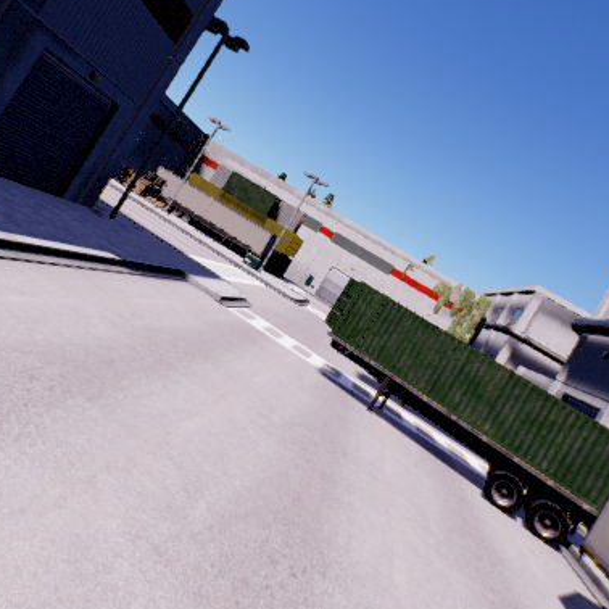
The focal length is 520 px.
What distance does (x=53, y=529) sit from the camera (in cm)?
476

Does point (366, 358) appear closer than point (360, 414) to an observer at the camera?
No

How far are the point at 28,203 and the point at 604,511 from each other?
54.0ft

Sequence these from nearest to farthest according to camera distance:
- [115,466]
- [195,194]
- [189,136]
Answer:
1. [115,466]
2. [195,194]
3. [189,136]

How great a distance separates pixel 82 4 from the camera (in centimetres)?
1510

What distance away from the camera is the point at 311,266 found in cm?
6937

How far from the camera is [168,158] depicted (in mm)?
64552

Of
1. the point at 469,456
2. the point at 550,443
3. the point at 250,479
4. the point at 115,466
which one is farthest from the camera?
the point at 469,456

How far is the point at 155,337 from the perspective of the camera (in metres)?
11.5

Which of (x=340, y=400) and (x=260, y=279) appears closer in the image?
(x=340, y=400)

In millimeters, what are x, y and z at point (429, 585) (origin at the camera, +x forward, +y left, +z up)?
(8427, -1834, -4097)

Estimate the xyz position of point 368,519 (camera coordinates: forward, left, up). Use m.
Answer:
(9.33, -1.04, -3.53)

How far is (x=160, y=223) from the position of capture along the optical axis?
3802cm

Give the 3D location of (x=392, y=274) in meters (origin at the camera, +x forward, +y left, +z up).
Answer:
(68.06, -11.35, 4.33)

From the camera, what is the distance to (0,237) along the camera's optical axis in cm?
1038

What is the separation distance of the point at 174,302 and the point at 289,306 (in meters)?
20.0

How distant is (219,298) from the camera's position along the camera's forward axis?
2051cm

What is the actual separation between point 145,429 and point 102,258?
8.53 metres

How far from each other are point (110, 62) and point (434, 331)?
15.0 m

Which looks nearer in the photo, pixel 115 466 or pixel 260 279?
pixel 115 466

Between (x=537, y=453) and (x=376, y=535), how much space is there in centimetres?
921

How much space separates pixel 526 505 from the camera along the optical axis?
17.6 m

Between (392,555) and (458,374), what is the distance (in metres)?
9.37
